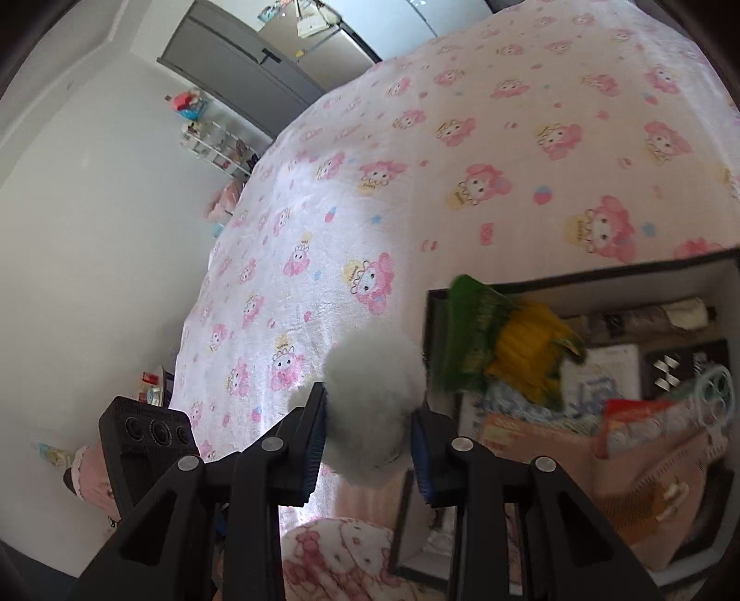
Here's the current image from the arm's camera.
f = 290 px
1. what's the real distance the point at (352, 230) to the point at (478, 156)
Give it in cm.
24.0 cm
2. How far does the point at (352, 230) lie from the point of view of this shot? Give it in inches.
18.2 in
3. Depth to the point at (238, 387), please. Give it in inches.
20.8 in
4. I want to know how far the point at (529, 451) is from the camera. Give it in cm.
18.7 cm
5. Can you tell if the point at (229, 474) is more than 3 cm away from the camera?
yep
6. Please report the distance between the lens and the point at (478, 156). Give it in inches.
14.3 in
